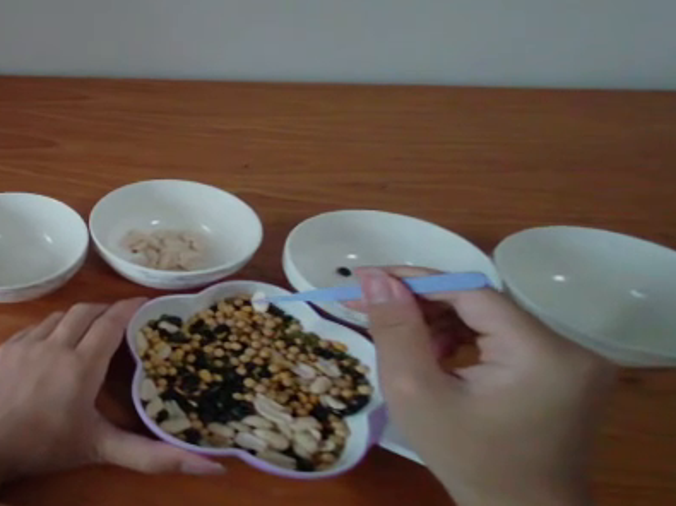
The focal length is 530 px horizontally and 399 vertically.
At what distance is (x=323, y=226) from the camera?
1.346 feet

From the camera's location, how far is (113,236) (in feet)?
1.27

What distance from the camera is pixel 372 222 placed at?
1.382 ft

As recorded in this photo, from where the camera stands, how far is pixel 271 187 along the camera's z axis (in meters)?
0.52

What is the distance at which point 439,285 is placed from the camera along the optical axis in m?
0.29

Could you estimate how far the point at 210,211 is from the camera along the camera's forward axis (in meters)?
0.41

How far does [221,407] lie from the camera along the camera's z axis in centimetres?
32.3

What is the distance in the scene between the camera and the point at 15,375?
0.874ft

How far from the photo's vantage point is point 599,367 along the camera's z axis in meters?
0.28
